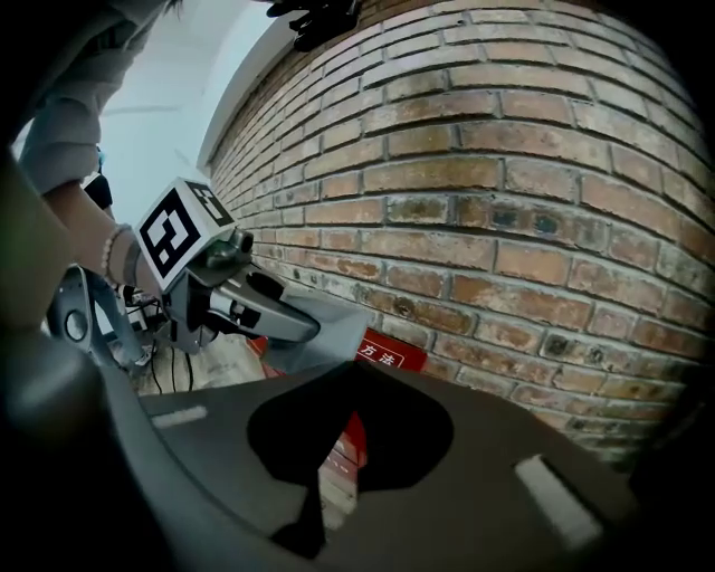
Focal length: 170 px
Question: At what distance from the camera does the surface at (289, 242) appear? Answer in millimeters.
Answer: 502 millimeters

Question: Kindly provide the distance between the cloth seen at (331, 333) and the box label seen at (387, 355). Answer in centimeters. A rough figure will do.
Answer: 16 centimeters

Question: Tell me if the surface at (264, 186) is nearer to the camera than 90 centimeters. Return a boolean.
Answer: true

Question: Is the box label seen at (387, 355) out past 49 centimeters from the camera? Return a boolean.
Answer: false

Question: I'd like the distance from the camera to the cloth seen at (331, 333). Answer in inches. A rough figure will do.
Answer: 7 inches

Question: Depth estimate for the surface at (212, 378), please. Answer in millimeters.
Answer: 721 millimeters

